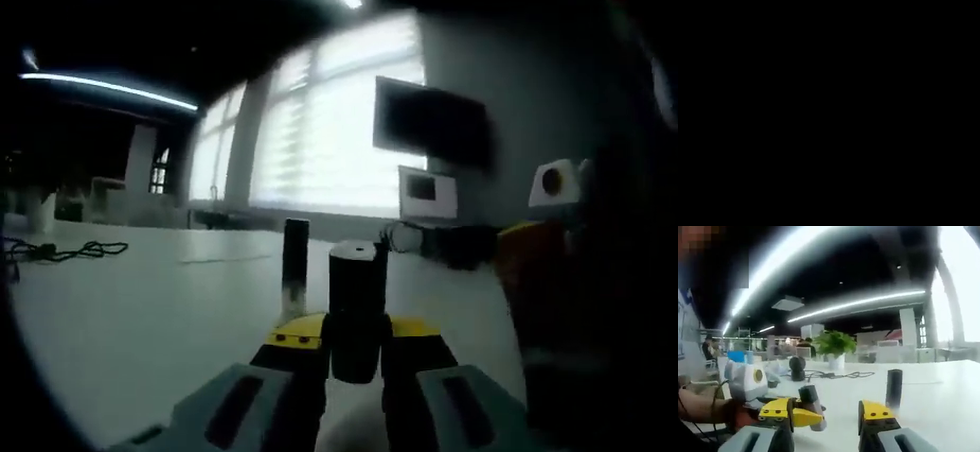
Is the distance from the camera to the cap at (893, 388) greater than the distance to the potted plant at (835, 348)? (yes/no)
No
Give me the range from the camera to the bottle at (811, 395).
0.17 metres
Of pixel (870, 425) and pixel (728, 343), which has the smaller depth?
Pixel (870, 425)
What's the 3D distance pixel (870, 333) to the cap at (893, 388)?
4.93 metres
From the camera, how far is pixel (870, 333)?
4.90 metres
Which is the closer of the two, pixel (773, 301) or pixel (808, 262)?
Pixel (808, 262)
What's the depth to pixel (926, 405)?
0.23 metres
